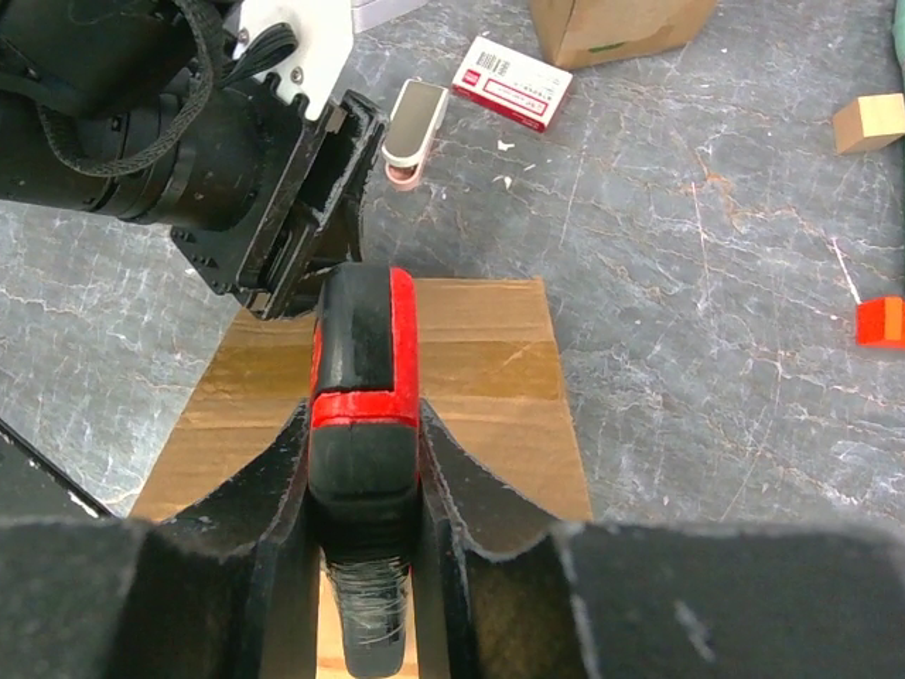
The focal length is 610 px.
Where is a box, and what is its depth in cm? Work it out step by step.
Location: (504, 81)
Edges: (463, 61), (559, 105)
Apparent size = √((559 − 463)² + (105 − 61)²) = 106 px
True size ≈ 6.9 cm
Distance from the camera = focal length × true size / apparent size = 610 × 6.9 / 106 = 39.7 cm
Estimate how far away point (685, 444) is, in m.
0.369
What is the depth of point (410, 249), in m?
0.403
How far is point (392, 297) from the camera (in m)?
0.131
